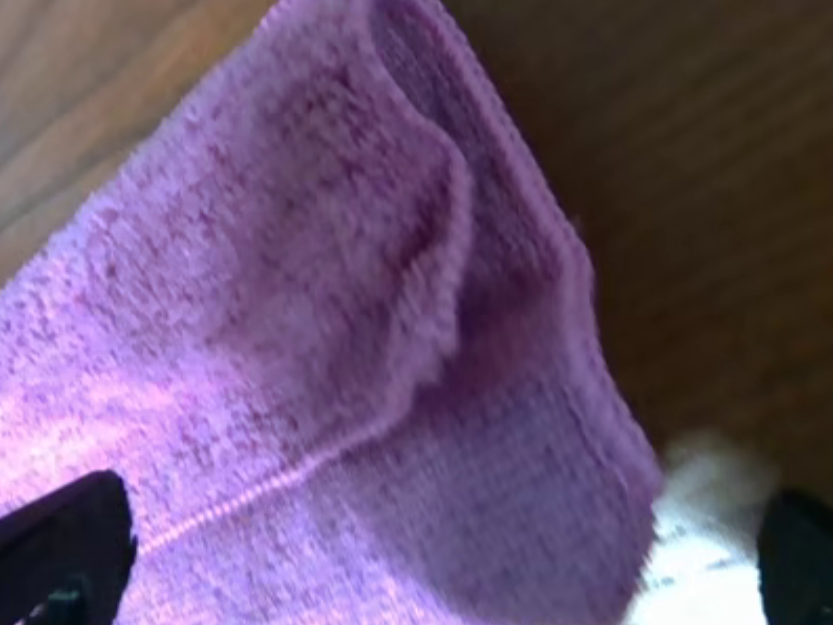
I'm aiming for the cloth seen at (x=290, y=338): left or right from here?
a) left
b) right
a
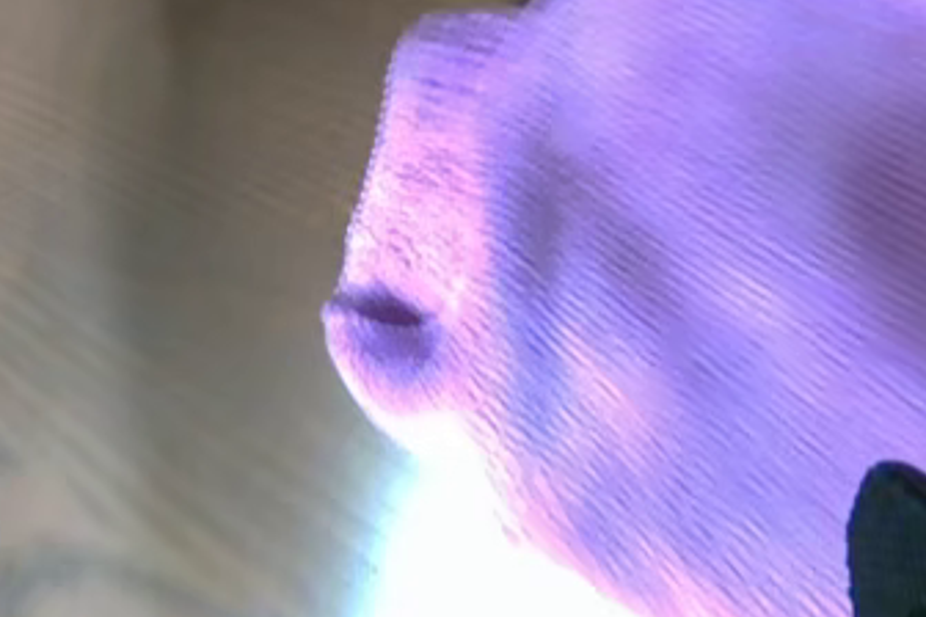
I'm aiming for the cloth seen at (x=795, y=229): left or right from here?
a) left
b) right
b
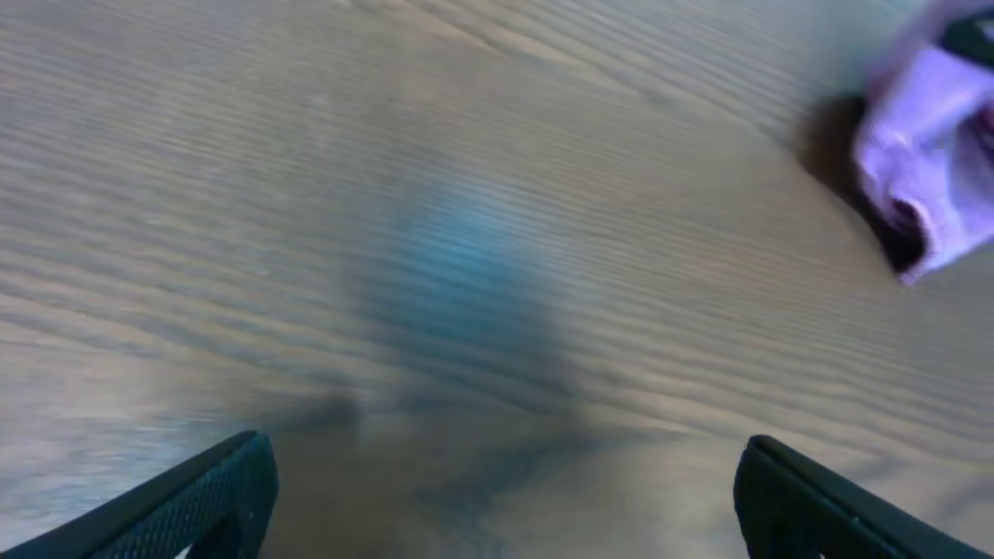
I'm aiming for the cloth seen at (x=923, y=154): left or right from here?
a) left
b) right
b
